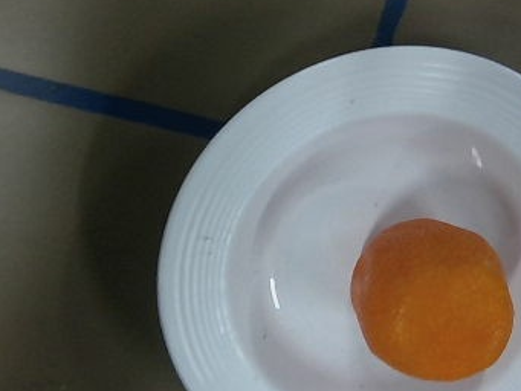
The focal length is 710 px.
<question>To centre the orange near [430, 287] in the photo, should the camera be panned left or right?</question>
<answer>right</answer>
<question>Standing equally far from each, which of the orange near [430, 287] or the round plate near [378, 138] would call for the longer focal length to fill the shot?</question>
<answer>the orange</answer>
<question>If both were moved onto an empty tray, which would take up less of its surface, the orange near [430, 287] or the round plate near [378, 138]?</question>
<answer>the orange</answer>
